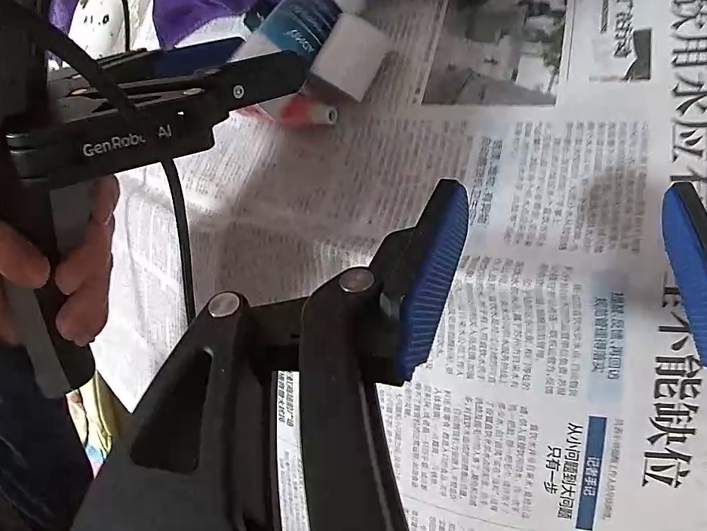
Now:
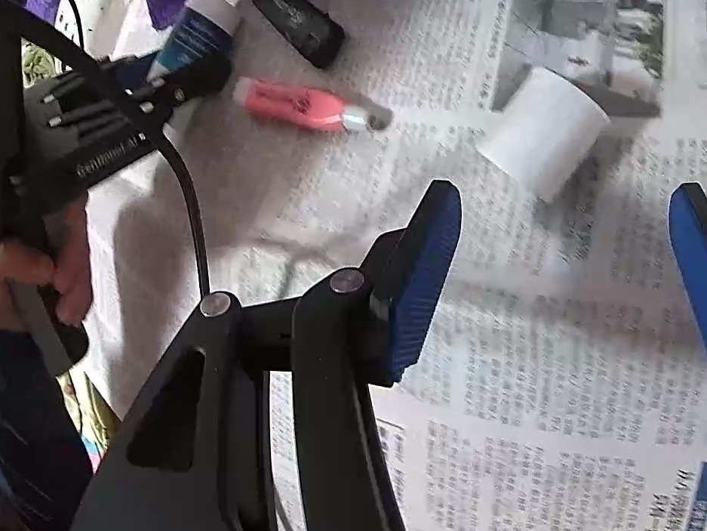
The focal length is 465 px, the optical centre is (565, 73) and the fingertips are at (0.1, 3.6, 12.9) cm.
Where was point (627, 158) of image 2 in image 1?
[525, 139]
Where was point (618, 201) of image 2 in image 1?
[515, 175]
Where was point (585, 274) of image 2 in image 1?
[485, 236]
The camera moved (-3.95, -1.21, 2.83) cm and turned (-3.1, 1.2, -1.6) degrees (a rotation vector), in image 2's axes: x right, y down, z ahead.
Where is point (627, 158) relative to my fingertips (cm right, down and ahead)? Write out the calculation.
Same point in image 1: (525, 139)
Lens distortion: small
Without the rotation = (525, 139) rotated by (3.1, -1.2, 1.6) degrees = (514, 112)
Disparity in x = 514 - 627 = -113 px
Pixels from centre = 514 - 565 = -51 px
Depth = (focal length · move right - pixels from centre · move ahead) / disparity = (465 · (-3.95) - (-51) · 2.83) / (-113) = (-1836.75 - (-144.33)) / (-113) = -1692.42 / (-113) = 15.0 cm
Right of the camera = (x - centre x) · depth / focal length = (627 - 565) · 15.0 / 465 = 2.0 cm
Down from the camera = (y - centre y) · depth / focal length = (158 - 73) · 15.0 / 465 = 2.7 cm
From the fingertips = (right, down, depth) - fingertips = (2.0, 2.7, 15.0) - (0.1, 3.6, 12.9) = (1.9, -0.9, 2.1) cm
Would the fingertips close on that exact spot? no
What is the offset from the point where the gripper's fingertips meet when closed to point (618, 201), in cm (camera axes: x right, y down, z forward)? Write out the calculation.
Same point in image 1: (515, 175)
Lens distortion: small
Without the rotation = (515, 175) rotated by (3.1, -1.2, 1.6) degrees = (503, 148)
Disparity in x = 503 - 618 = -115 px
Pixels from centre = 503 - 565 = -62 px
Depth = (focal length · move right - pixels from centre · move ahead) / disparity = (465 · (-3.95) - (-62) · 2.83) / (-115) = (-1836.75 - (-175.46)) / (-115) = -1661.29 / (-115) = 14.4 cm
Right of the camera = (x - centre x) · depth / focal length = (618 - 565) · 14.4 / 465 = 1.6 cm
Down from the camera = (y - centre y) · depth / focal length = (201 - 73) · 14.4 / 465 = 4.0 cm
From the fingertips = (right, down, depth) - fingertips = (1.6, 4.0, 14.4) - (0.1, 3.6, 12.9) = (1.5, 0.4, 1.5) cm
Would the fingertips close on that exact spot? maybe
